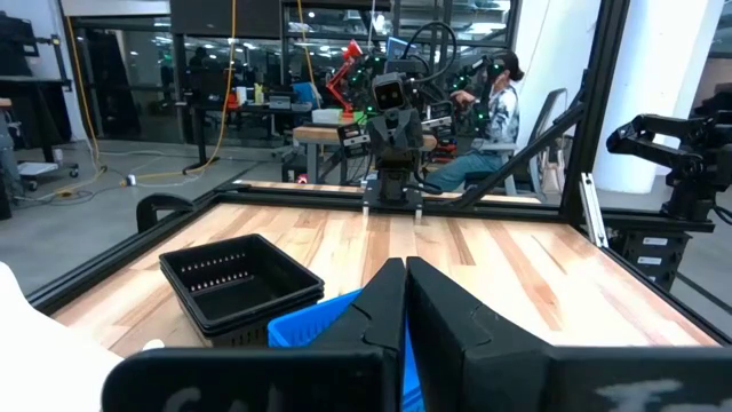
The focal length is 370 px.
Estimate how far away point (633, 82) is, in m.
3.18
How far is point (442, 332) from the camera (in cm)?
7.0
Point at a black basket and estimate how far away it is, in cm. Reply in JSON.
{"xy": [240, 284], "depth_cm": 46.0}
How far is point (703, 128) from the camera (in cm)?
70.3
